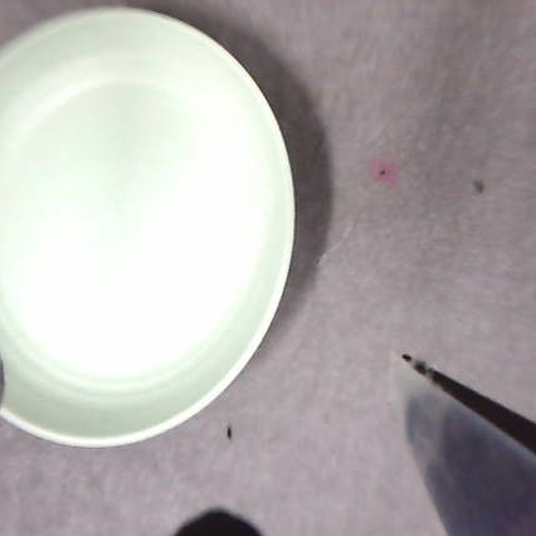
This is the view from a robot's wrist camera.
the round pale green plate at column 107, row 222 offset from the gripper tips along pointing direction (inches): 6.6
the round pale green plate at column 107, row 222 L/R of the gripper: left
